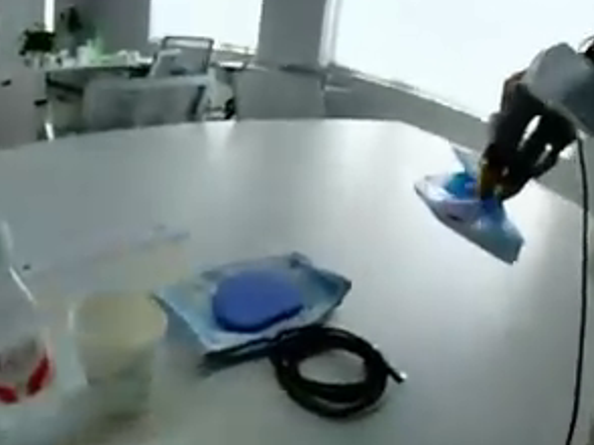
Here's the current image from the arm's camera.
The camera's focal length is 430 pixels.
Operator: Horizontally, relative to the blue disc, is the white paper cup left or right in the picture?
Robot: left
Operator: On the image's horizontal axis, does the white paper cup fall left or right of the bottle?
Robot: right
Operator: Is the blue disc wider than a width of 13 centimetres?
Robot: nope
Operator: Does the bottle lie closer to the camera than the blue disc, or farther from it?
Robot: closer
